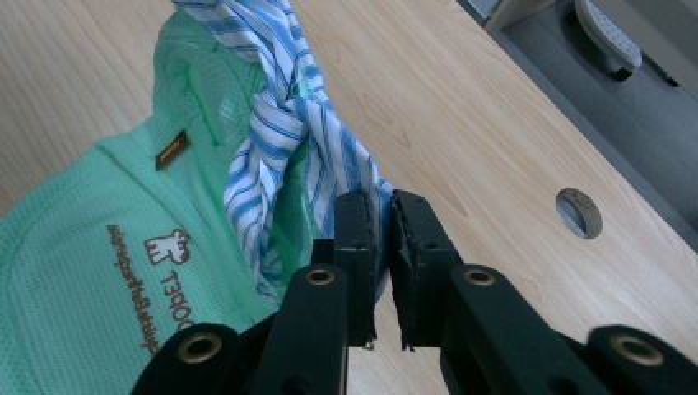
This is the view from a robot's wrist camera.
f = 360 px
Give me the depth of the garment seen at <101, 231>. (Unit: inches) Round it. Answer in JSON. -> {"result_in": 8}
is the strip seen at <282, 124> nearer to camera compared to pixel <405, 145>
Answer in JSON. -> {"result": true}
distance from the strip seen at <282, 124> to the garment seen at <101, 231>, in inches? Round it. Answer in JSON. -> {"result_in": 7}
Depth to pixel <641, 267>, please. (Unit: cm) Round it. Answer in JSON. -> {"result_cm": 31}
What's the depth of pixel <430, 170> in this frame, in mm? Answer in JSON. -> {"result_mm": 290}
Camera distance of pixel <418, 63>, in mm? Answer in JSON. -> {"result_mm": 338}
